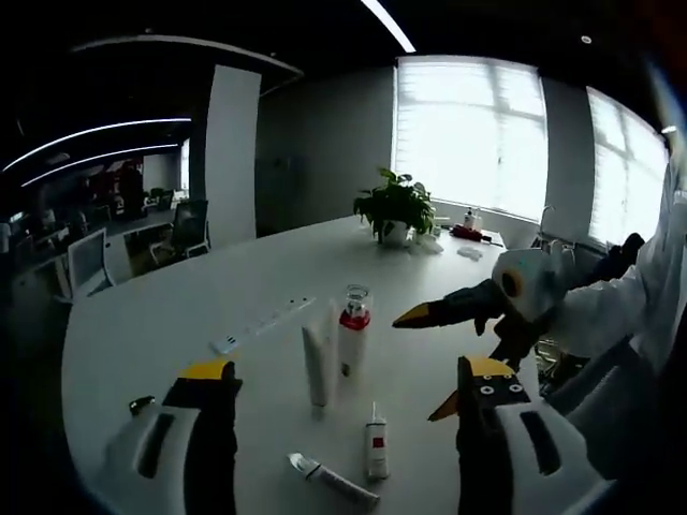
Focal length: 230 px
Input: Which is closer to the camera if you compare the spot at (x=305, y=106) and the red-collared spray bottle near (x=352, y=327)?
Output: The red-collared spray bottle near (x=352, y=327) is closer.
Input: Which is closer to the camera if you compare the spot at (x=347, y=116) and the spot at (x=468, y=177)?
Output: The spot at (x=468, y=177) is closer.
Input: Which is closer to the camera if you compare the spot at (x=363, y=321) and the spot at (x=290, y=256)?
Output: The spot at (x=363, y=321) is closer.
